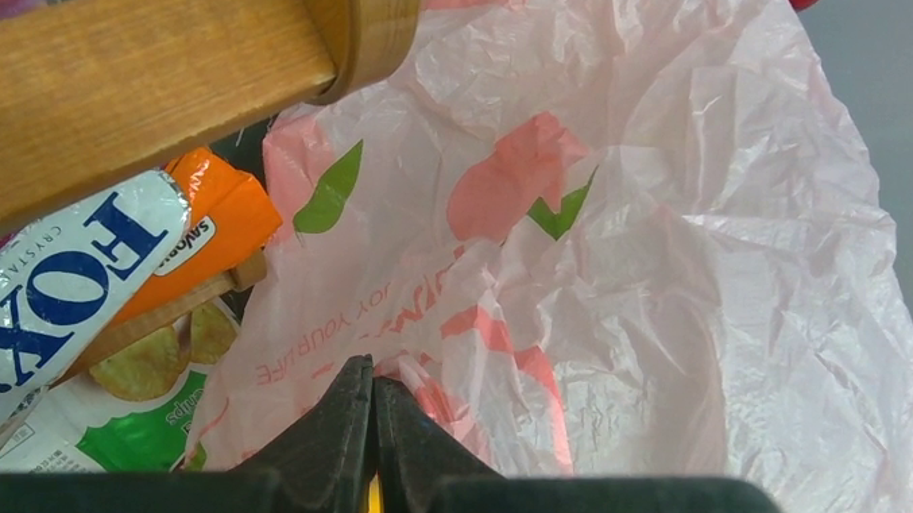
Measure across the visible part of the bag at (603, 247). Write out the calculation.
Physical size ≈ 22.7 cm
Endpoints: (267, 168), (909, 320)
Size in the image = sqrt((909 - 267)^2 + (320 - 168)^2) = 660 px
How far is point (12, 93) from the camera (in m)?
0.063
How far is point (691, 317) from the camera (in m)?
0.172
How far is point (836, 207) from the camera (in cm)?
19.5
